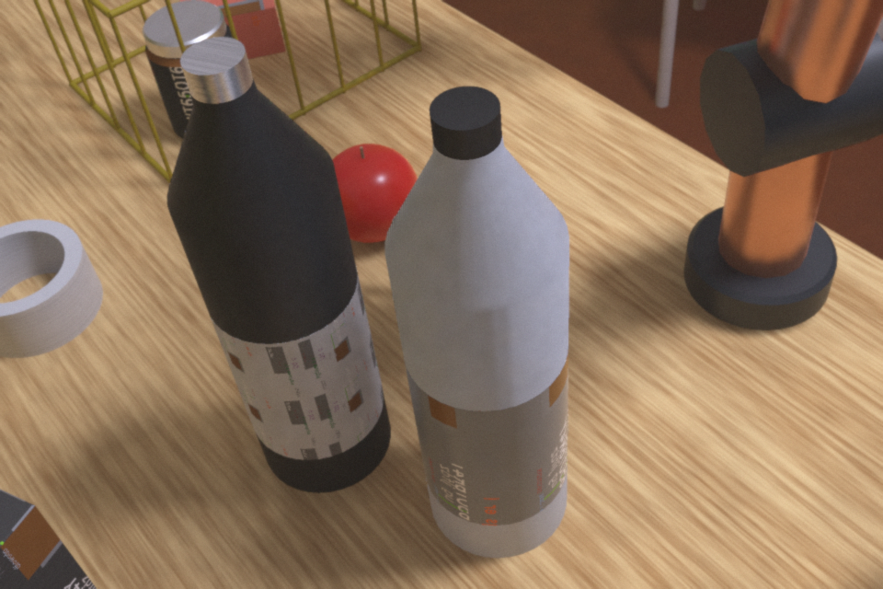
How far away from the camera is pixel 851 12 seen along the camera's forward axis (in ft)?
1.765

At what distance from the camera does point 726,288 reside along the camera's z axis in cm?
70.9

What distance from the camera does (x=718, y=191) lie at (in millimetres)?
824

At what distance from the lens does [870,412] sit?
26.40 inches

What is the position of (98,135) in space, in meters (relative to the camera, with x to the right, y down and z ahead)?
(-0.321, -0.149, 0.948)

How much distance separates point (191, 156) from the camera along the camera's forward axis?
0.488 metres

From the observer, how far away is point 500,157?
43.4cm

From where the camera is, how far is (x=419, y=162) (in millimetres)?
882

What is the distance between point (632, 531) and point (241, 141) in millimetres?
341

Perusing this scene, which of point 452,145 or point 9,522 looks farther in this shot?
point 9,522

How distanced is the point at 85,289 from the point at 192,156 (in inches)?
12.98

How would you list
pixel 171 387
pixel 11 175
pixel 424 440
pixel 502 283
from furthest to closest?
pixel 11 175
pixel 171 387
pixel 424 440
pixel 502 283

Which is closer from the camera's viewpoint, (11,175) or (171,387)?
(171,387)

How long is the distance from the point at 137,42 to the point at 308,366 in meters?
0.614

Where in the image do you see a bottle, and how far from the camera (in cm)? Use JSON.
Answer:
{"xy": [484, 332], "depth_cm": 46.4}

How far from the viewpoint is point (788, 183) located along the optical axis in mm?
646

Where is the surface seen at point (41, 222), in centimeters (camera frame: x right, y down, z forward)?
(-31.6, -5.7, 79.9)

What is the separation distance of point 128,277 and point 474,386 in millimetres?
424
